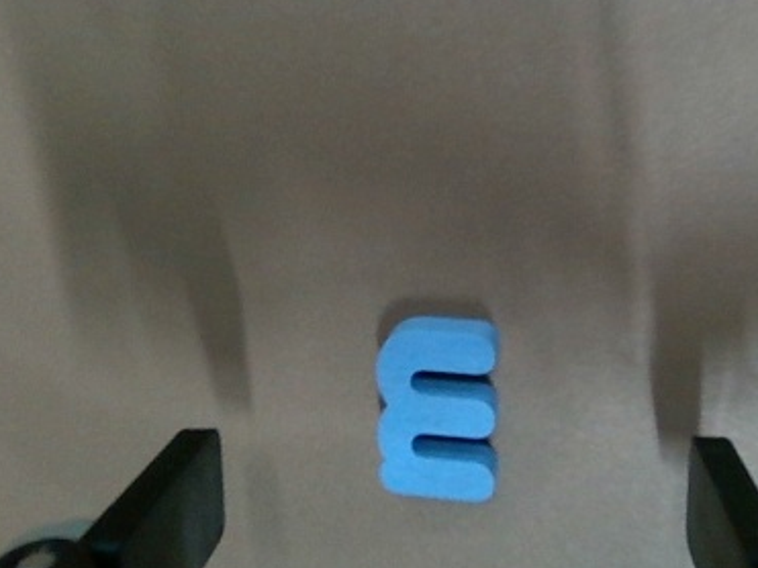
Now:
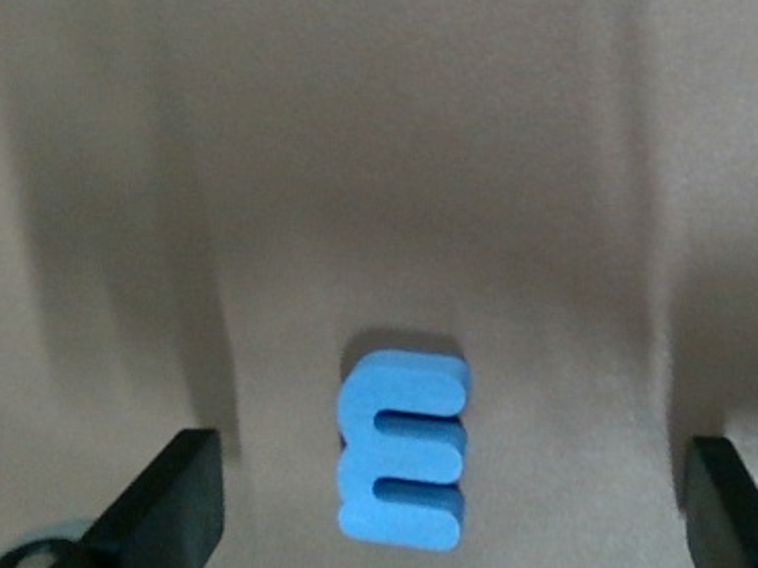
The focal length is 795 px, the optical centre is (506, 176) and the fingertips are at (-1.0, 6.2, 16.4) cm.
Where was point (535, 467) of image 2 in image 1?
[562, 420]
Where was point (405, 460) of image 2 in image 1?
[441, 418]
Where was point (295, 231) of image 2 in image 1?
[331, 209]
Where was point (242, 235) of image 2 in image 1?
[280, 214]
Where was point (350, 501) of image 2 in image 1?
[391, 458]
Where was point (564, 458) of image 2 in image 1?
[589, 412]
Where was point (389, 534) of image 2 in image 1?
[428, 488]
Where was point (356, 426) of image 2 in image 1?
[394, 387]
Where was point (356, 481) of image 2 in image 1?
[396, 439]
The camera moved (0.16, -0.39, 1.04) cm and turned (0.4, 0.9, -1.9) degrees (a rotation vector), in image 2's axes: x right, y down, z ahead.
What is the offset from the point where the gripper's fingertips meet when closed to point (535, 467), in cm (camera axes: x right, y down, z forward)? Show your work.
Match in image 1: (562, 420)
Lens distortion: small
Corrected for the turn = (562, 420) rotated by (-0.4, -0.9, 1.9) degrees = (541, 427)
Parallax in y = 427 − 467 = -40 px
Pixels from centre = 427 − 176 = 251 px
Depth = (focal length × move down − pixels from centre × move ahead) ÷ parallax = (795 × (-0.39) − 251 × 1.04) ÷ (-40) = (-310.05 − 261.04) ÷ (-40) = -571.09 ÷ (-40) = 14.3 cm
Right of the camera = (x − centre x) × depth ÷ focal length = (535 − 506) × 14.3 ÷ 795 = 0.5 cm
Down from the camera = (y − centre y) × depth ÷ focal length = (467 − 176) × 14.3 ÷ 795 = 5.2 cm
From the fingertips = (right, down, depth) − fingertips = (0.5, 5.2, 14.3) − (-1.0, 6.2, 16.4) = (1.5, -1.0, -2.1) cm
Between the fingers? maybe
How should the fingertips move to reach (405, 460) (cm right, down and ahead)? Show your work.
Match in image 1: (441, 418)
Lens distortion: small
Corrected for the turn = (441, 418) rotated by (-0.4, -0.9, 1.9) degrees = (420, 422)
Parallax in y = 422 − 460 = -38 px
Pixels from centre = 422 − 176 = 246 px
Depth = (focal length × move down − pixels from centre × move ahead) ÷ parallax = (795 × (-0.39) − 246 × 1.04) ÷ (-38) = (-310.05 − 255.84) ÷ (-38) = -565.89 ÷ (-38) = 14.9 cm
Right of the camera = (x − centre x) × depth ÷ focal length = (405 − 506) × 14.9 ÷ 795 = -1.9 cm
Down from the camera = (y − centre y) × depth ÷ focal length = (460 − 176) × 14.9 ÷ 795 = 5.3 cm
From the fingertips = (right, down, depth) − fingertips = (-1.9, 5.3, 14.9) − (-1.0, 6.2, 16.4) = (-0.9, -0.9, -1.5) cm
Between the fingers? maybe
